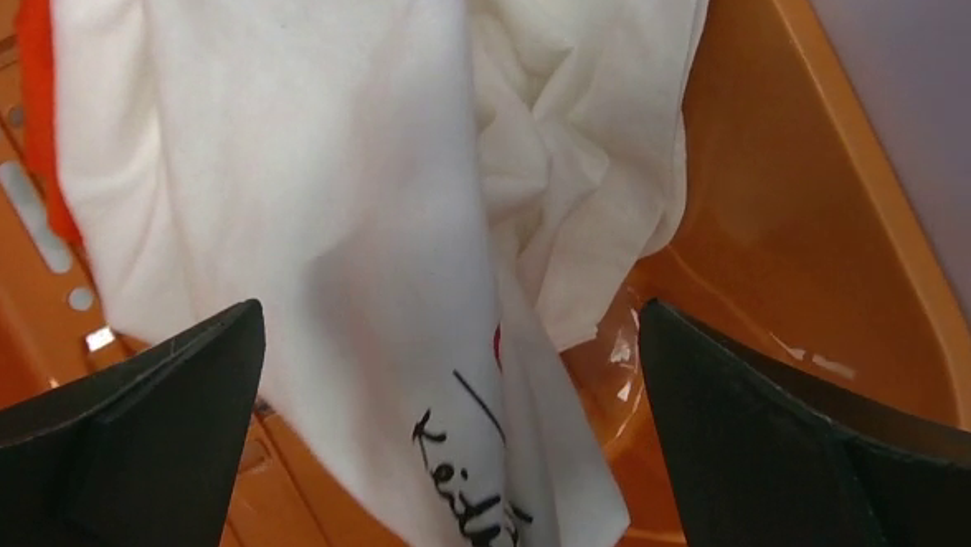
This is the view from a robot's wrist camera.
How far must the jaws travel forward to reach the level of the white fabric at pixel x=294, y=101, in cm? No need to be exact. 6
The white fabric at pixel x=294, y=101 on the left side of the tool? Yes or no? Yes
